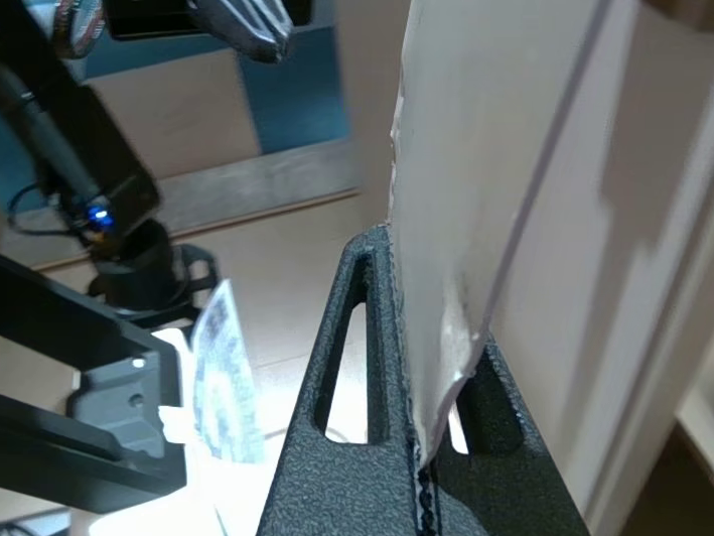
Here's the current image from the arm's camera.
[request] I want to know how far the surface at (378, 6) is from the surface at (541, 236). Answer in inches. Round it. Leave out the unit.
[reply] 19
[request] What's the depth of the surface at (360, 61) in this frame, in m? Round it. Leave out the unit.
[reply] 1.12
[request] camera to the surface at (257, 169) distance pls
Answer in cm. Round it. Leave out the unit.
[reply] 169
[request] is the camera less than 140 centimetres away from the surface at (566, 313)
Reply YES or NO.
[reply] YES
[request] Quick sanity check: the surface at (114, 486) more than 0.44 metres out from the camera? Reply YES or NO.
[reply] NO
